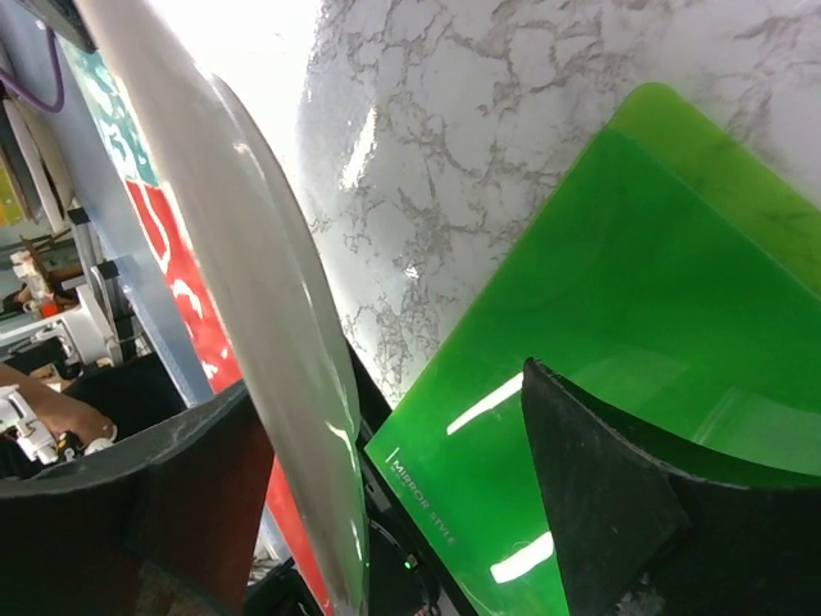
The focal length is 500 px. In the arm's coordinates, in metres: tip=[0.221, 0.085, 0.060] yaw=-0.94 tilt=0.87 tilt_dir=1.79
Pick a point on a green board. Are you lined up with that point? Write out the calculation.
Green board: at (643, 288)
Where the gripper would land if lowered vertically: (511, 313)
Error right in the picture: about 0.043 m
Error up in the picture: about 0.028 m
Picture right, in the arm's axes = (cos(yaw), sin(yaw)) = (cos(-0.94), sin(-0.94)) = (0.590, -0.808)
Picture up, in the arm's axes = (-sin(yaw), cos(yaw)) = (0.808, 0.590)
Move = error right * picture right + error up * picture up = 0.043 * (0.590, -0.808) + 0.028 * (0.808, 0.590) = (0.048, -0.018) m
Goal = tip + move = (0.221, 0.085) + (0.048, -0.018) = (0.269, 0.067) m
Length of the move = sqrt(0.048^2 + (-0.018)^2) = 0.051 m
Lined up (within 0.02 m)? 0.051 >= 0.02, so no
